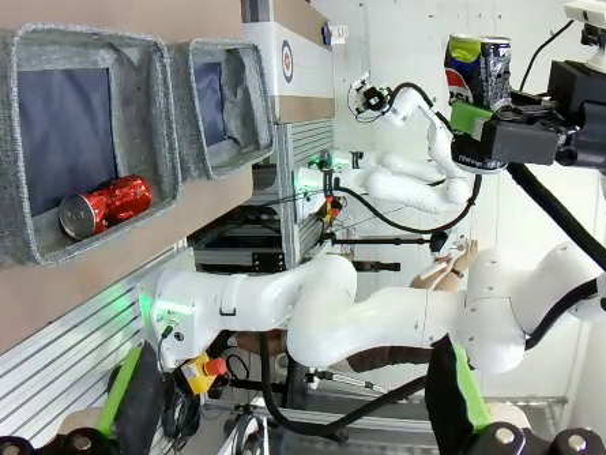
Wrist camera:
<question>Which has the larger depth value, point (x=353, y=6) or point (x=176, y=285)? Tell me briefly.</question>
<answer>Comparing point (x=176, y=285) and point (x=353, y=6), the more distant object is point (x=353, y=6).</answer>
<question>How far is point (x=247, y=105) from where the picture was taken? Tell me briefly.</question>
<answer>The camera sees point (x=247, y=105) at a depth of 93.7 centimetres.</answer>
<question>How far does point (x=529, y=378) lie from the point of view of this shot? Tell me briefly.</question>
<answer>The distance between the lens and point (x=529, y=378) is 353.2 centimetres.</answer>
